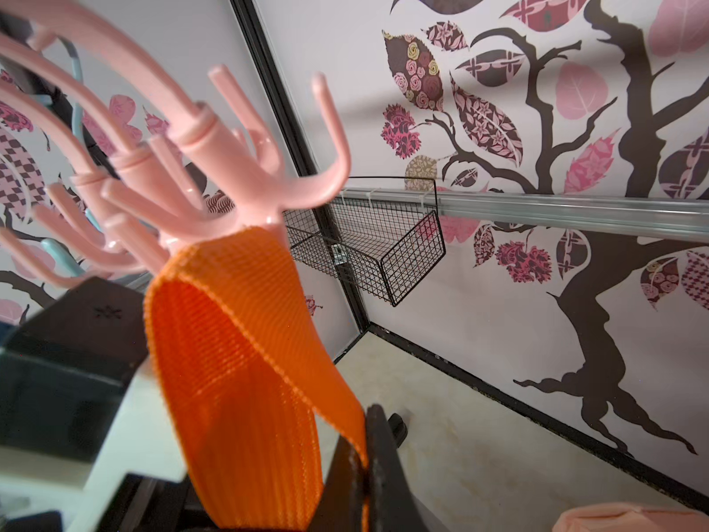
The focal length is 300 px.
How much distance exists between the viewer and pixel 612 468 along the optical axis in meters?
0.479

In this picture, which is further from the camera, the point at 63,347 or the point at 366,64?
the point at 366,64

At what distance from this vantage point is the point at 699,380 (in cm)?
38.0

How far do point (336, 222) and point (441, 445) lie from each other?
20.51 inches

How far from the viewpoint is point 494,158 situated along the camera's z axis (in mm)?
411

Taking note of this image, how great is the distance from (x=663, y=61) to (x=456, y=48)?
20.6cm

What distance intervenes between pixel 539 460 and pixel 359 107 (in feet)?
2.175

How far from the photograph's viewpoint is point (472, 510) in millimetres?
500

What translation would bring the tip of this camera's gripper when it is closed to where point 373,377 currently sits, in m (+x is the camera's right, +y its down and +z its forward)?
(0.045, 0.217, 0.671)

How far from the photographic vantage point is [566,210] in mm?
360

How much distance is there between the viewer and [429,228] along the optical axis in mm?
554

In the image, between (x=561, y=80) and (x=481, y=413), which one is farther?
(x=481, y=413)

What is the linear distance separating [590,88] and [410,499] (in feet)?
1.316

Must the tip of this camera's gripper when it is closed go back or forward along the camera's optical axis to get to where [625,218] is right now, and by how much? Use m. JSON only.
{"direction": "forward", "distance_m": 0.224}

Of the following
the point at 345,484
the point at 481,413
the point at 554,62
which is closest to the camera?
the point at 345,484

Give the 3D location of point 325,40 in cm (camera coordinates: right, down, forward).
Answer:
(-4.9, -35.8, 49.6)

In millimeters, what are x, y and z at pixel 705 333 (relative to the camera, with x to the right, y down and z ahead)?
(431, 77, 351)

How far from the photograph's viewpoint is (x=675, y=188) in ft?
0.972

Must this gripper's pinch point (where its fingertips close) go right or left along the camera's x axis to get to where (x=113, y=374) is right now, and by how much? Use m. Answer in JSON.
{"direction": "left", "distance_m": 0.059}

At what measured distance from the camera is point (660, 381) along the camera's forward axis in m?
0.417

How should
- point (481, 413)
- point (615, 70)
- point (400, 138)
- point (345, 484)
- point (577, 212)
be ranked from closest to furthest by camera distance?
point (345, 484), point (615, 70), point (577, 212), point (400, 138), point (481, 413)

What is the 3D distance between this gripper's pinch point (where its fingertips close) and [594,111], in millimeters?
388

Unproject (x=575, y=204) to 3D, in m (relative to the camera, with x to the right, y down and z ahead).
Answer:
(0.272, -0.071, 0.353)

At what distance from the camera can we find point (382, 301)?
32.74 inches

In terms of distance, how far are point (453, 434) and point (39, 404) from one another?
65.8 centimetres

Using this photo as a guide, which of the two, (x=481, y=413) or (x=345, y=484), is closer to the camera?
(x=345, y=484)

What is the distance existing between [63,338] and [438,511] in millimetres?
616
